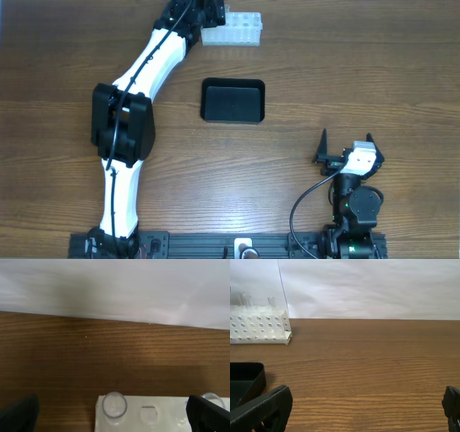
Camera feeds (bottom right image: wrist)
[request] After going 20 centimeters forward, am I still short of the rack seen at (253, 328)?
(A) No
(B) Yes
[reply] (B) Yes
[request] Camera view: the rack seen at (253, 328) left or right of the gripper?
(A) left
(B) right
[reply] (A) left
